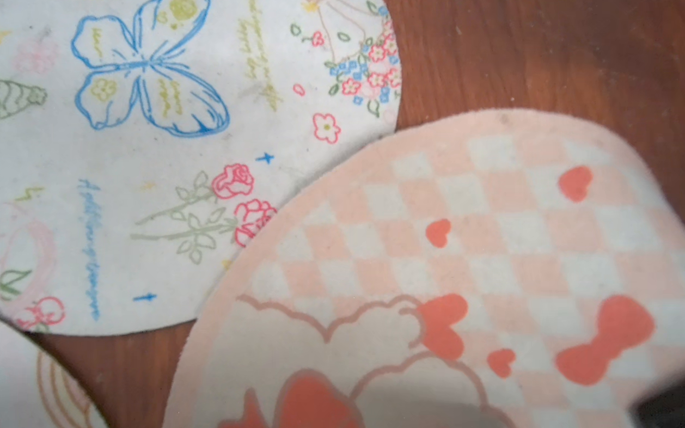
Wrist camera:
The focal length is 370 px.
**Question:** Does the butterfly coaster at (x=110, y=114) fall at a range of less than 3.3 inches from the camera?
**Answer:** No

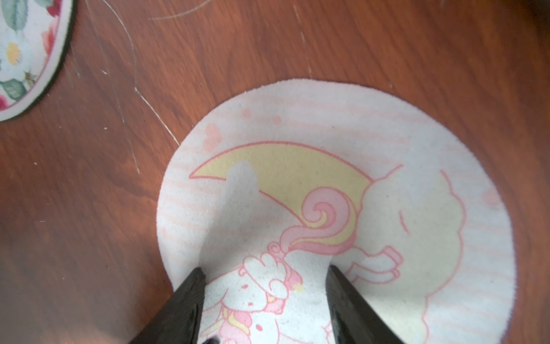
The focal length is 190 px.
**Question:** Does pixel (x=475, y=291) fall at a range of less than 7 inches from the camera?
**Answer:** Yes

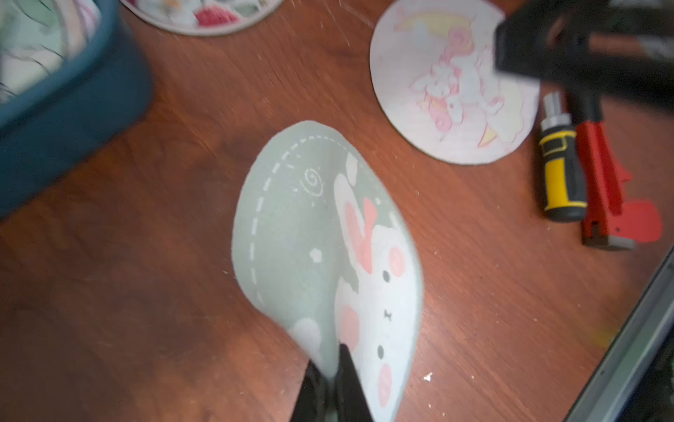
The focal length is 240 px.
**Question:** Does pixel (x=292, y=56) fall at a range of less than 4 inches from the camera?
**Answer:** No

